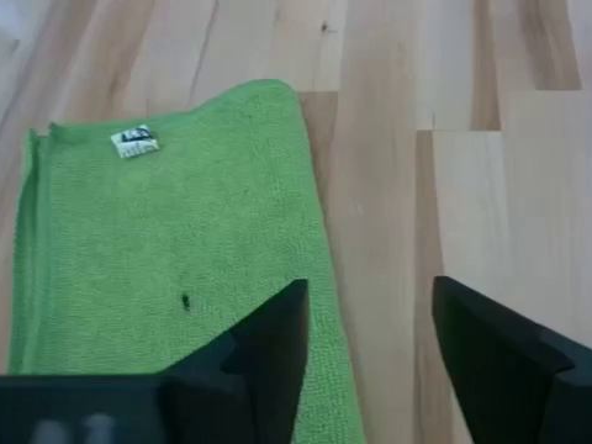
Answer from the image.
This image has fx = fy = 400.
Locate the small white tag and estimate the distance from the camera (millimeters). [135, 142], 213 millimetres
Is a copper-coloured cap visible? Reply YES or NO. NO
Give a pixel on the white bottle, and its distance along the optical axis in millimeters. I can't see the white bottle here.
